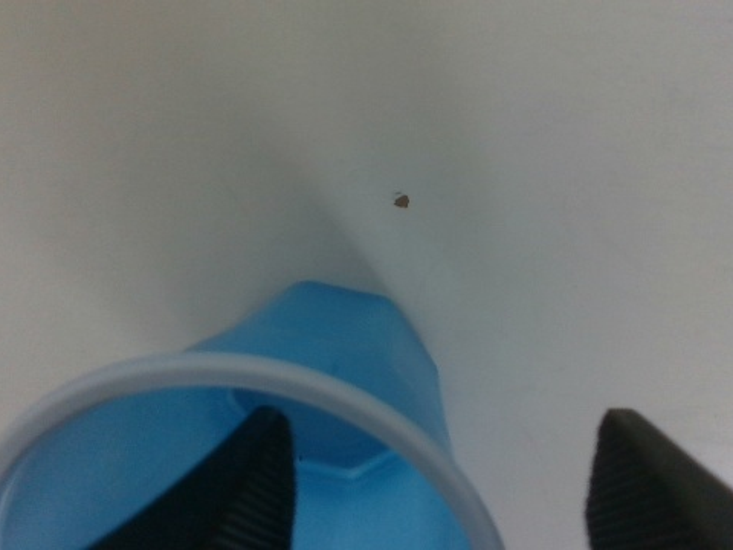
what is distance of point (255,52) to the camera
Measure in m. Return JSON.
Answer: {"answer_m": 0.153}
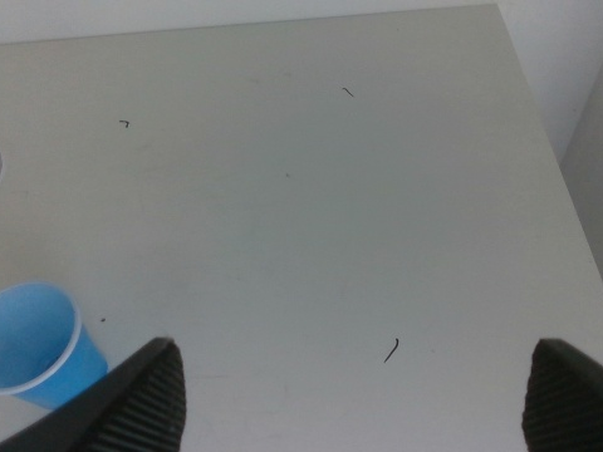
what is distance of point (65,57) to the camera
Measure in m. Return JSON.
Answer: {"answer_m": 0.609}
